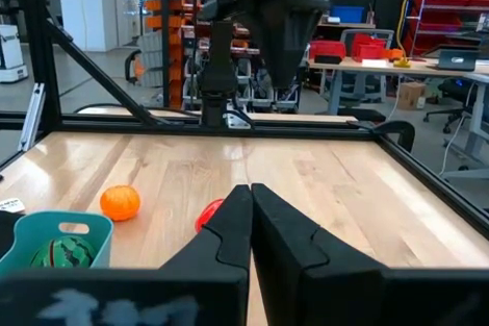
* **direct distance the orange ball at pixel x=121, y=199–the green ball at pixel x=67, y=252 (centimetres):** 14.0
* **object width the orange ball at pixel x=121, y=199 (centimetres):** 5.1
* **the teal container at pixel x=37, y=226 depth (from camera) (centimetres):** 35.8
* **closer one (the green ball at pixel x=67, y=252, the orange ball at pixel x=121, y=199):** green ball
